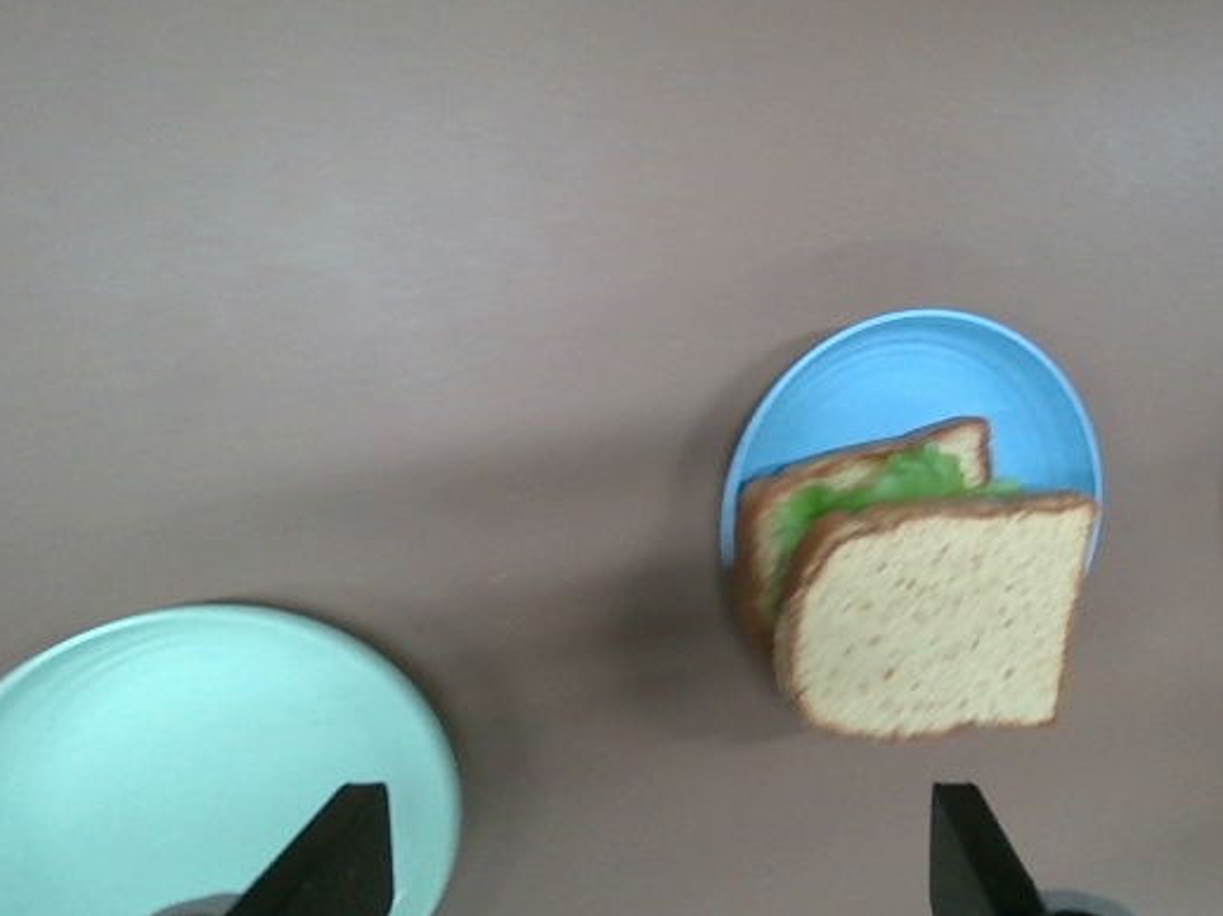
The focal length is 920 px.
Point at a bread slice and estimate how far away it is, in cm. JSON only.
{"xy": [928, 611], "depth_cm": 39.4}
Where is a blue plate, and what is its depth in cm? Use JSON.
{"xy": [900, 372], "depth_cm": 45.2}
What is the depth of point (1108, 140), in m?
0.469
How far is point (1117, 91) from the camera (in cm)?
46.6
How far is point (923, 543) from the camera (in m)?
0.385
